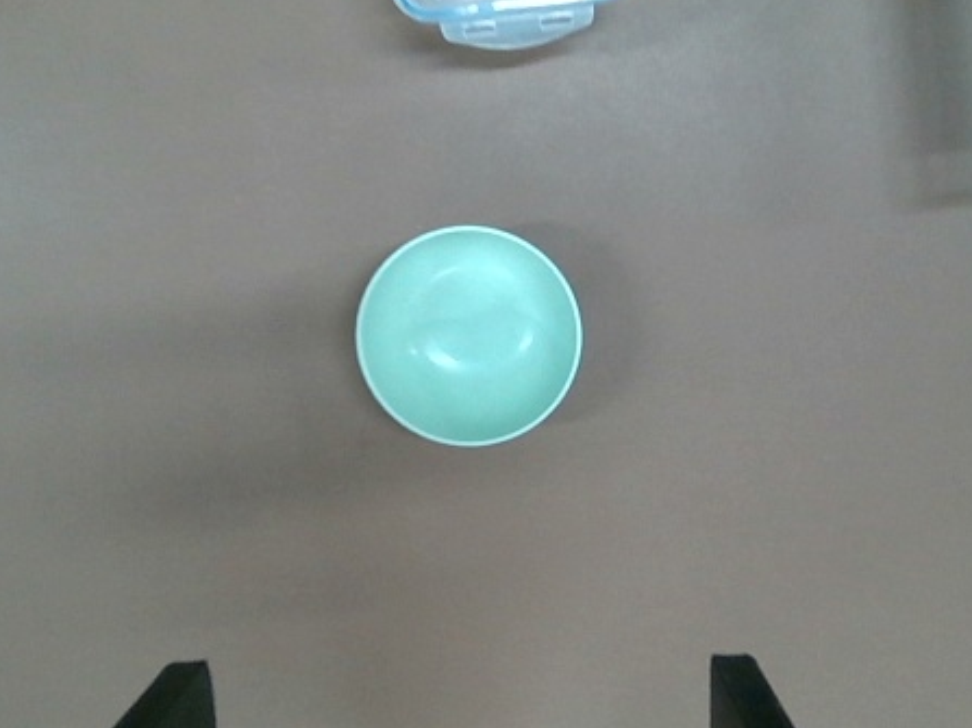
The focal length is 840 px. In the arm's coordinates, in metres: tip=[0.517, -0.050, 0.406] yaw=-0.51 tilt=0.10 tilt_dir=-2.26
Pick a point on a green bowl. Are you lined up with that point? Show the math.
Green bowl: at (466, 318)
Where the gripper would land: (506, 330)
Gap right in the image ≈ -0.025 m
Gap up in the image ≈ 0.008 m
Image right, in the arm's axes = (cos(yaw), sin(yaw)) = (cos(-0.51), sin(-0.51)) = (0.873, -0.488)
Image up, in the arm's axes = (-sin(yaw), cos(yaw)) = (0.488, 0.873)
Move = gap right · image right + gap up · image up = -0.025 · (0.873, -0.488) + 0.008 · (0.488, 0.873) = (-0.018, 0.019) m
New position = tip + move = (0.517, -0.050) + (-0.018, 0.019) = (0.499, -0.031) m
Distance to move = √((-0.018)² + 0.019²) = 0.026 m
Lined up (within 0.02 m)? 0.026 ≥ 0.02, so no
